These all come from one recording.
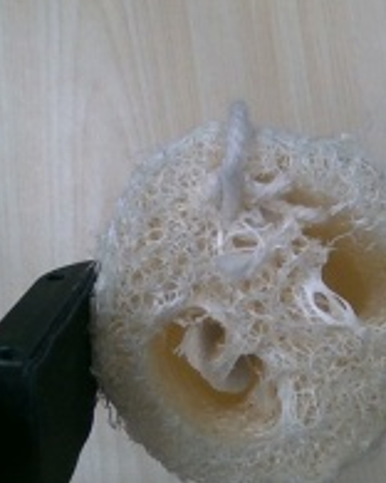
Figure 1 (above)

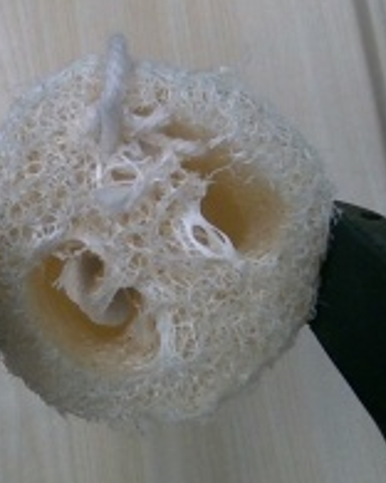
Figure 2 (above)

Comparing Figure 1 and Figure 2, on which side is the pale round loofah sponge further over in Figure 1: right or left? right
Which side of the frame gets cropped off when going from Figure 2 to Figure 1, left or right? right
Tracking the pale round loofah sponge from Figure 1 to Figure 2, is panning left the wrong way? no
